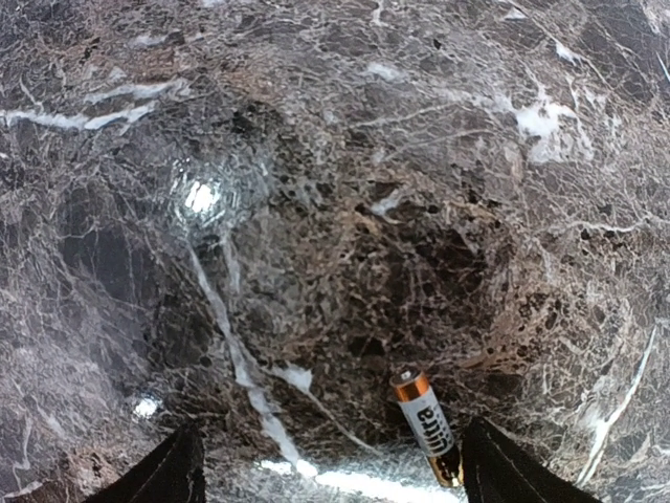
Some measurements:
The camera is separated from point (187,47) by 9.7 cm.
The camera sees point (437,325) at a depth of 9.9 cm.
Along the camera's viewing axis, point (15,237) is 9.7 cm out.
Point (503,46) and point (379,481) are 15.0 cm apart.
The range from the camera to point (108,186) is 9.7 cm.
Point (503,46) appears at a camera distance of 9.8 cm.
